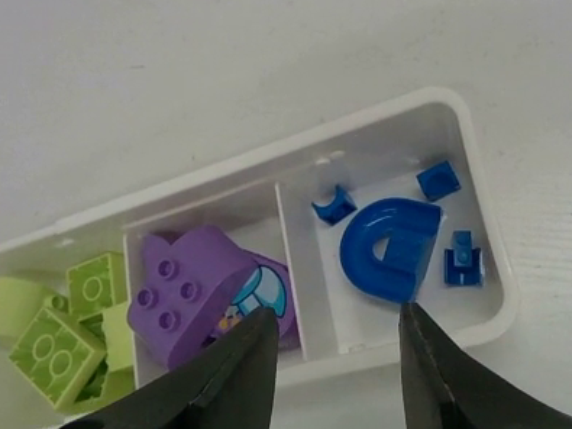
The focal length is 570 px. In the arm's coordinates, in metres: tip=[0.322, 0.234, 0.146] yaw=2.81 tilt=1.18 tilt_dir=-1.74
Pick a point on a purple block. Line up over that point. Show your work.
Purple block: pixel (196, 274)
Spot straight below the gripper: (442, 354)
Offset right in the picture ≈ -0.091 m
Offset up in the picture ≈ 0.032 m
Picture right, in the arm's axes = (cos(yaw), sin(yaw)) = (cos(2.81), sin(2.81)) = (-0.946, 0.326)
Picture up, in the arm's axes = (-sin(yaw), cos(yaw)) = (-0.326, -0.946)
Move = offset right · picture right + offset up · picture up = -0.091 · (-0.946, 0.326) + 0.032 · (-0.326, -0.946) = (0.076, -0.060) m
Goal = tip + move = (0.322, 0.234) + (0.076, -0.060) = (0.398, 0.174) m
Distance to move = √(0.076² + (-0.060)²) = 0.097 m
Lined up before the move (within 0.02 m)? 0.097 ≥ 0.02, so no
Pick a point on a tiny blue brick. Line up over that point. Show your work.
Tiny blue brick: pixel (439, 181)
Spot straight below the gripper: (442, 354)
Offset right in the picture ≈ 0.007 m
Offset up in the picture ≈ 0.075 m
Picture right, in the arm's axes = (cos(yaw), sin(yaw)) = (cos(2.81), sin(2.81)) = (-0.946, 0.326)
Picture up, in the arm's axes = (-sin(yaw), cos(yaw)) = (-0.326, -0.946)
Move = offset right · picture right + offset up · picture up = 0.007 · (-0.946, 0.326) + 0.075 · (-0.326, -0.946) = (-0.031, -0.069) m
Goal = tip + move = (0.322, 0.234) + (-0.031, -0.069) = (0.291, 0.165) m
Distance to move = √((-0.031)² + (-0.069)²) = 0.076 m
Lined up before the move (within 0.02 m)? 0.076 ≥ 0.02, so no
